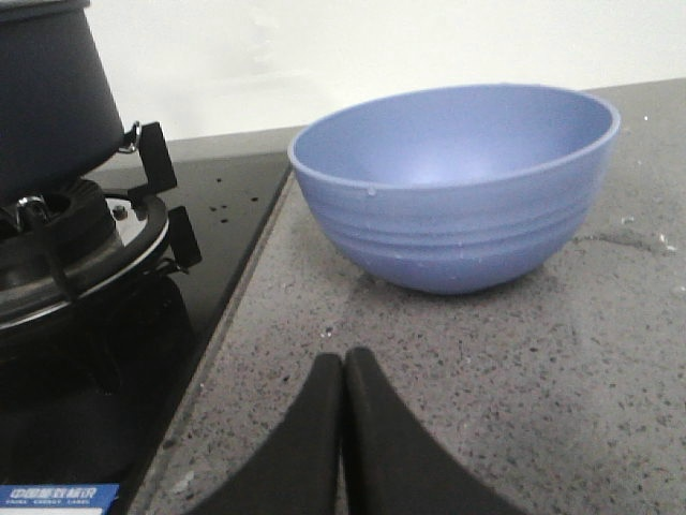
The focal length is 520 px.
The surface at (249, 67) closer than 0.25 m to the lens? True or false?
False.
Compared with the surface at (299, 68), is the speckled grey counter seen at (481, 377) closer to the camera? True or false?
True.
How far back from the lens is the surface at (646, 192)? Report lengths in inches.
Approx. 12.5 in.
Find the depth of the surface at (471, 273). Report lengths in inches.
Approx. 8.6 in.
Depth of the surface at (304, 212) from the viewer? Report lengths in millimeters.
Approx. 370 mm.
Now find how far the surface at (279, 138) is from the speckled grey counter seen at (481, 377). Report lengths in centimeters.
Approx. 39.0 cm.
